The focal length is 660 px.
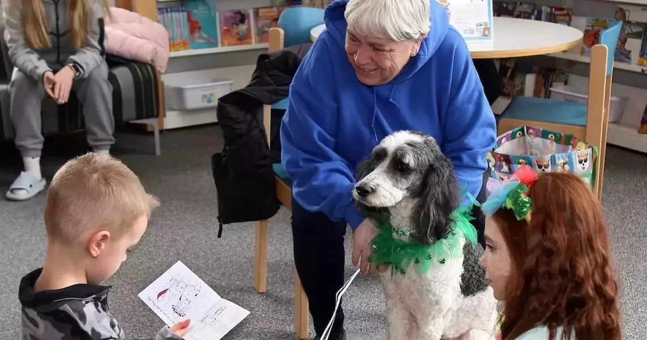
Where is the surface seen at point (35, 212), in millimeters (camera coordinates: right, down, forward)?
(-1215, 178, 2768)

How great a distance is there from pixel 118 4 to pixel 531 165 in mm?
2611

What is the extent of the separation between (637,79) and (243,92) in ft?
8.47

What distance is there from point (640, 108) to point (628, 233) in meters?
1.21

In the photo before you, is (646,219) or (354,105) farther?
(646,219)

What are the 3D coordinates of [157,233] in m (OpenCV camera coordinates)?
(-0.66, 0.25, 2.60)

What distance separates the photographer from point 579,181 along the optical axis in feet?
3.35

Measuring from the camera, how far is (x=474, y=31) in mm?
2297

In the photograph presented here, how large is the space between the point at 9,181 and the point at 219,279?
1437mm

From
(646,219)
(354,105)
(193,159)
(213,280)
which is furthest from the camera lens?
(193,159)

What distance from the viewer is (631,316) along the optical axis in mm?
2000

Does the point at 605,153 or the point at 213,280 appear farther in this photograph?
the point at 605,153

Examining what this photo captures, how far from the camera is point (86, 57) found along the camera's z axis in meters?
2.98

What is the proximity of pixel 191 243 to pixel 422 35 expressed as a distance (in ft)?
4.57

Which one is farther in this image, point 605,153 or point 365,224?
point 605,153

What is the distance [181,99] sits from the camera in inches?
150

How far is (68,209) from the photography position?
46.8 inches

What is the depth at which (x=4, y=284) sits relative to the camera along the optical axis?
2.20 meters

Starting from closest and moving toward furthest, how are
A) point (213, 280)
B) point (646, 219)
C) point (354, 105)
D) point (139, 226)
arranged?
point (139, 226) → point (354, 105) → point (213, 280) → point (646, 219)

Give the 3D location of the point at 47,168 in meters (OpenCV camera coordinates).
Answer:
(-1.37, -0.01, 3.25)

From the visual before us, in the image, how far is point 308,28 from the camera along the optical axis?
2.34m

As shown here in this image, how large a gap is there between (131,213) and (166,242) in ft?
4.34

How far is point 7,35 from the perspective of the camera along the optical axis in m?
3.00
